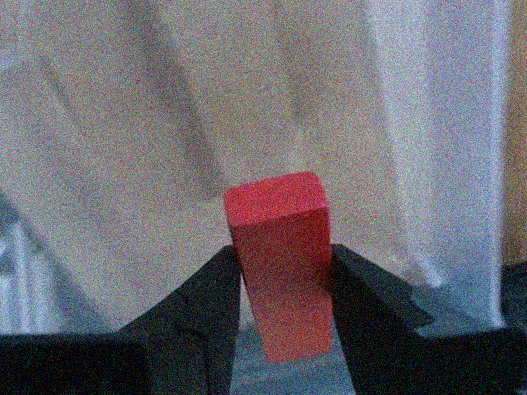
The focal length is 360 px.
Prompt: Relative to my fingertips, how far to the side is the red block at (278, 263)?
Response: 0.4cm to the left.

